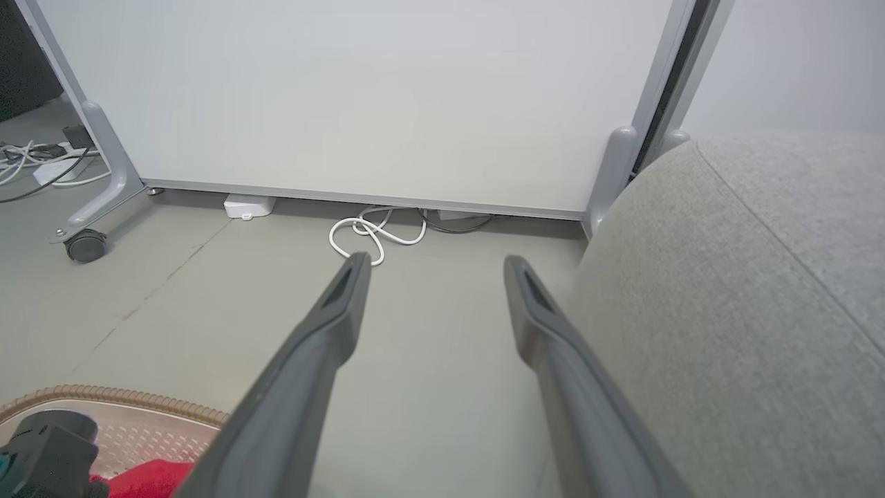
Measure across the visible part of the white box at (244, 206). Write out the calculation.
True size ≈ 9.9 cm
Edge pixels: (224, 205), (272, 209)
Size in the image = √((272 - 224)² + (209 - 205)²) = 48 px
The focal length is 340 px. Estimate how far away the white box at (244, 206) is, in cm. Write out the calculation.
Distance from the camera = focal length × true size / size in the image = 340 × 9.9 / 48 = 70.1 cm
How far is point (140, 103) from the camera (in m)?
0.60
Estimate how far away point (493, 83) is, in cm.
50.5
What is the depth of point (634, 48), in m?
0.45
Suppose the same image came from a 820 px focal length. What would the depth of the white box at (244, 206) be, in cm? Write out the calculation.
Distance from the camera = focal length × true size / size in the image = 820 × 9.9 / 48 = 169.1 cm
